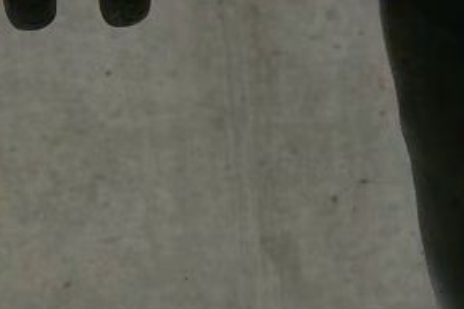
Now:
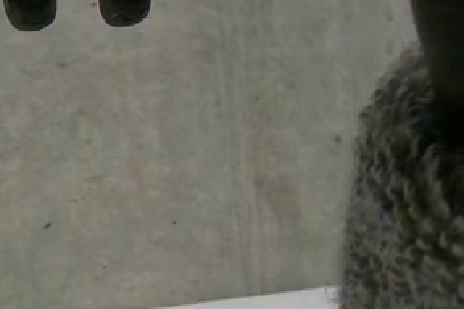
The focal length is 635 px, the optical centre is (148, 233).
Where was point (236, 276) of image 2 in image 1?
out of view
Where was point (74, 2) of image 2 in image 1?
[89, 69]
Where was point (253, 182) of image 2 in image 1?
[259, 240]
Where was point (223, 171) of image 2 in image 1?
[231, 230]
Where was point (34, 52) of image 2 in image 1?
[53, 119]
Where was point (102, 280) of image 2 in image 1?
out of view
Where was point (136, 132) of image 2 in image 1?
[151, 196]
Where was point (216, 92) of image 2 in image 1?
[226, 157]
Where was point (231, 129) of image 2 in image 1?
[239, 191]
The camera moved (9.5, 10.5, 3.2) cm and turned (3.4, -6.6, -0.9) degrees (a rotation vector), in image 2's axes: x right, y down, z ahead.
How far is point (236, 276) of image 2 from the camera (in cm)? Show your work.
Same point in image 1: out of view, so can't triangulate
Depth ≈ 66.8 cm
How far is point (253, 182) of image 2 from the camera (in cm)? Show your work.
Same point in image 1: (259, 240)
Lens distortion: small
With the camera's turn undone = (259, 240) rotated by (-3.4, 6.6, 0.9) degrees = (336, 281)
Disparity in y = 281 - 182 = 99 px
Pixels from centre = 281 - 233 = 48 px
Depth = (focal length · move down - pixels from centre · move ahead) / disparity = (635 · 10.5 - 48 · 3.2) / 99 = (6667.5 - 153.6) / 99 = 6513.9 / 99 = 65.8 cm
